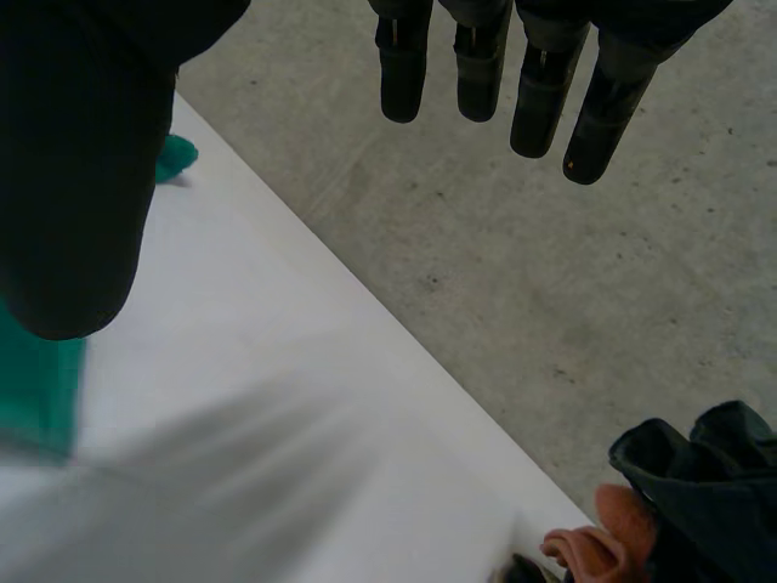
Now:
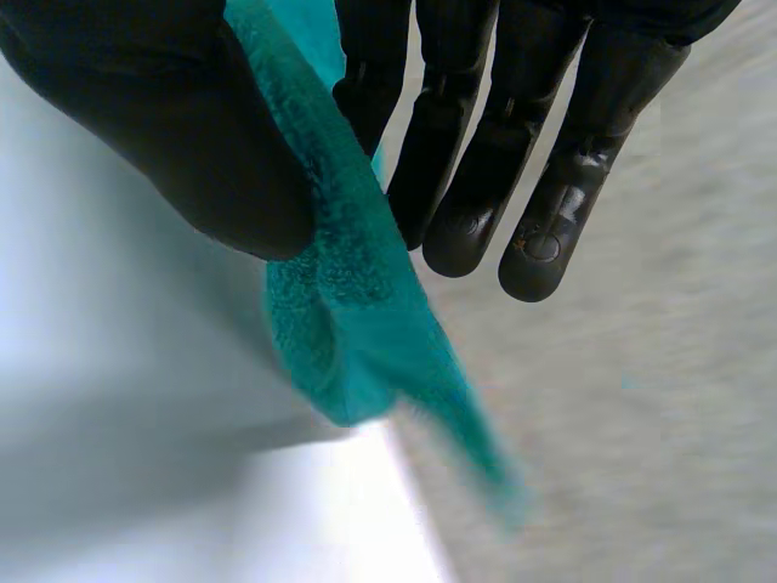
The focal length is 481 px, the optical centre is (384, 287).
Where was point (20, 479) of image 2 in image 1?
[190, 372]
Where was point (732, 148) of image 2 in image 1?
out of view
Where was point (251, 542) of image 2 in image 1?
[373, 410]
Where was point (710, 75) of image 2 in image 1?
out of view
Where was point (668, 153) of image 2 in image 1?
out of view
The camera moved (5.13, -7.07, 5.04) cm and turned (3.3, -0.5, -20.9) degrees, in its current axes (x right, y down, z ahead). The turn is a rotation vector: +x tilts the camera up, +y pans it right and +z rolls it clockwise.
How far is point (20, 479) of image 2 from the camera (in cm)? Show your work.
In image 1: (190, 372)
Lens distortion: small
With the camera's turn undone = (190, 372) rotated by (-3.3, 0.5, 20.9) degrees = (171, 325)
Disparity in y = 325 - 479 = -154 px
Pixels from centre = 325 - 287 = 38 px
Depth = (focal length * move down - pixels from centre * move ahead) / disparity = (481 * (-7.07) - 38 * 5.04) / (-154) = (-3400.67 - 191.52) / (-154) = -3592.19 / (-154) = 23.3 cm
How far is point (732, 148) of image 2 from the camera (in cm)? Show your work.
In image 1: out of view, so can't triangulate
Estimated depth: about 53.0 cm
